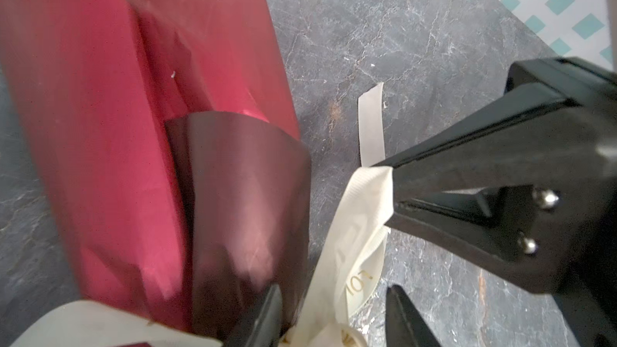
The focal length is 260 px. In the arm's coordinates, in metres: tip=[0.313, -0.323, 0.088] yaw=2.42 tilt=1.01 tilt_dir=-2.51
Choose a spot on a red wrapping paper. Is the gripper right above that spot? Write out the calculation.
Red wrapping paper: at (96, 108)
Where the gripper would land: (325, 302)
Error right in the image ≈ -0.103 m
Error up in the image ≈ 0.070 m
Image right, in the arm's axes = (cos(yaw), sin(yaw)) = (cos(2.42), sin(2.42)) = (-0.751, 0.661)
Image up, in the arm's axes = (-sin(yaw), cos(yaw)) = (-0.661, -0.751)
Move = error right · image right + error up · image up = -0.103 · (-0.751, 0.661) + 0.070 · (-0.661, -0.751) = (0.031, -0.121) m
New position = tip + move = (0.313, -0.323) + (0.031, -0.121) = (0.344, -0.444) m
Distance to move = √(0.031² + (-0.121)²) = 0.125 m
Lined up (within 0.02 m)? 0.125 ≥ 0.02, so no
